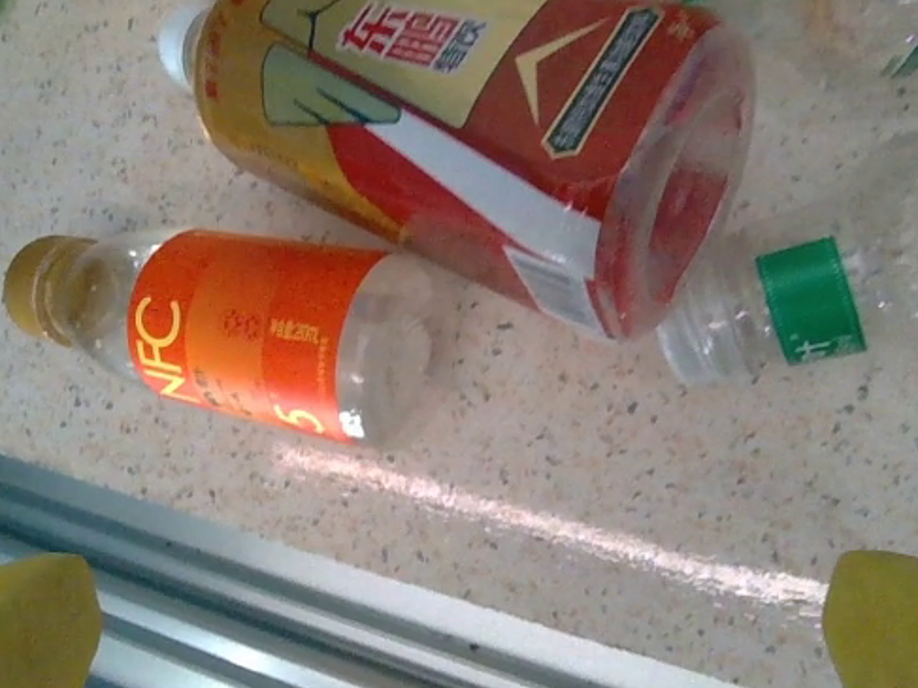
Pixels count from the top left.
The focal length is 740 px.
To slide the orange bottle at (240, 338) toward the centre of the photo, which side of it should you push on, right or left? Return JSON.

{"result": "left"}

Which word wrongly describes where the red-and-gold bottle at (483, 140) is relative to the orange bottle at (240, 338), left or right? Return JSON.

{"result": "left"}

